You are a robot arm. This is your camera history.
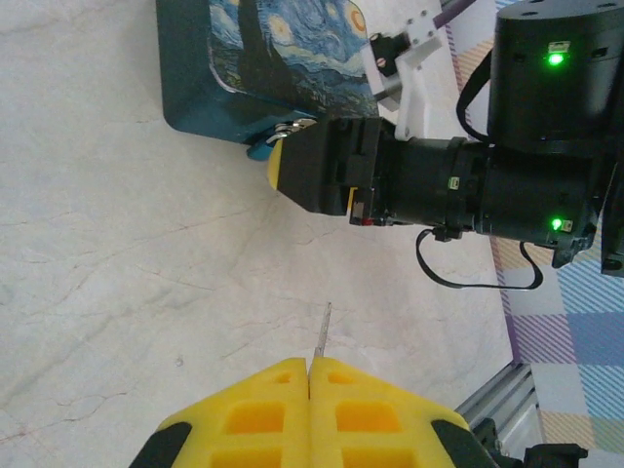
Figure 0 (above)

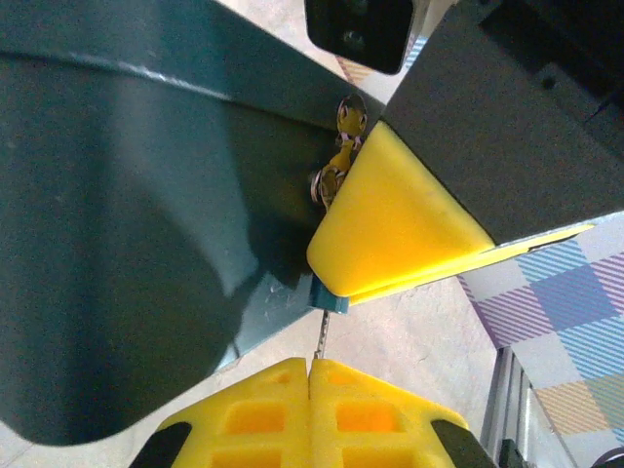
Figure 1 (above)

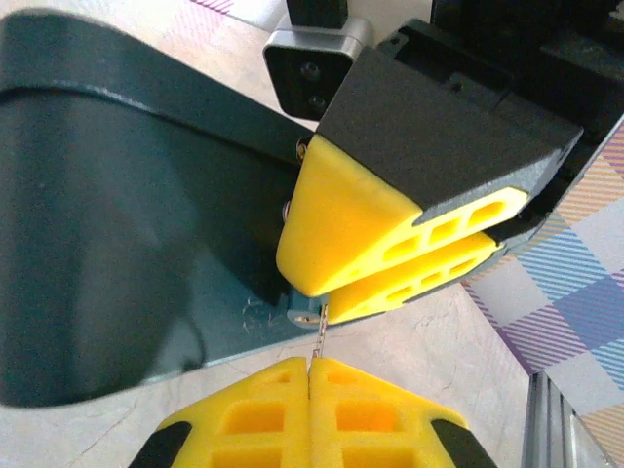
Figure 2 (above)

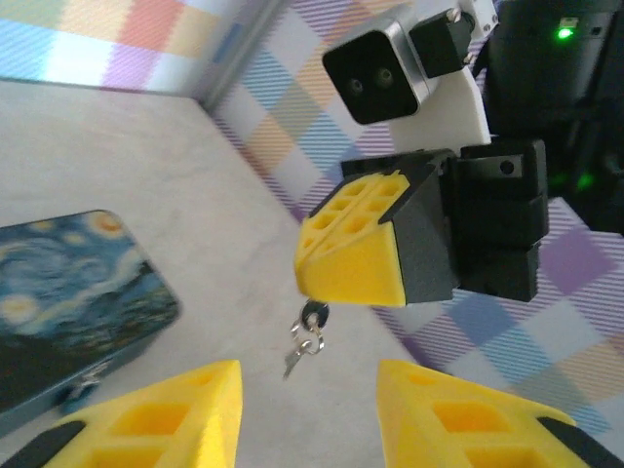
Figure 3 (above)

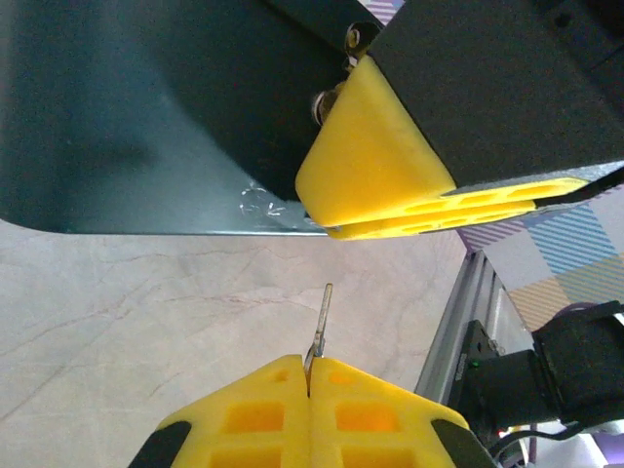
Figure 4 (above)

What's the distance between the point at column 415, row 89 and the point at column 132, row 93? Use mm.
55 millimetres

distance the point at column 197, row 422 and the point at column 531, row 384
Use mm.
353 millimetres

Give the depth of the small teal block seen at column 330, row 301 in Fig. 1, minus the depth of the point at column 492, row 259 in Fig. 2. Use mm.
-34 millimetres

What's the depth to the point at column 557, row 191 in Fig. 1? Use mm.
73 millimetres

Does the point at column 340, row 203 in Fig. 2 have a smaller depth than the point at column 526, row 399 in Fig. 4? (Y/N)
Y

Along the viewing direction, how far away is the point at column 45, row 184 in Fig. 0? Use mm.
221 millimetres

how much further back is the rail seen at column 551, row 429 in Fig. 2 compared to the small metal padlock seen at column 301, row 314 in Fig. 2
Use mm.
407 millimetres

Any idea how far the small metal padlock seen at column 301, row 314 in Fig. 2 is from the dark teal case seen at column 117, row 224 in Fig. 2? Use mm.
53 millimetres

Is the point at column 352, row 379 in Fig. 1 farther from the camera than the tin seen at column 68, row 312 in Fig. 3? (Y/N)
N

